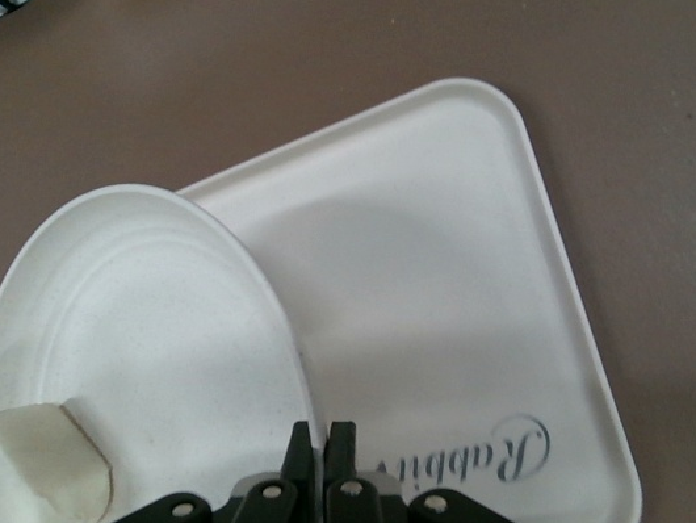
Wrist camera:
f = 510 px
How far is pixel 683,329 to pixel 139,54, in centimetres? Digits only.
34.0

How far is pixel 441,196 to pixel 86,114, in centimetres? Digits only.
25.3

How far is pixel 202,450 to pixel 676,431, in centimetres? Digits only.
19.1

